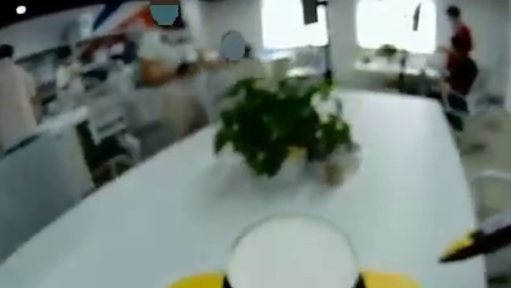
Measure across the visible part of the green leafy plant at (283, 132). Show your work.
True size: about 23.9 cm
Opposite edges: (282, 163), (285, 80)
Size in the image = sqrt((285 - 282)^2 + (163 - 80)^2) = 83 px
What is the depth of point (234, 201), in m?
0.736
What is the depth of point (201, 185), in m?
0.822
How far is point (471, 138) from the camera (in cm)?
270.8
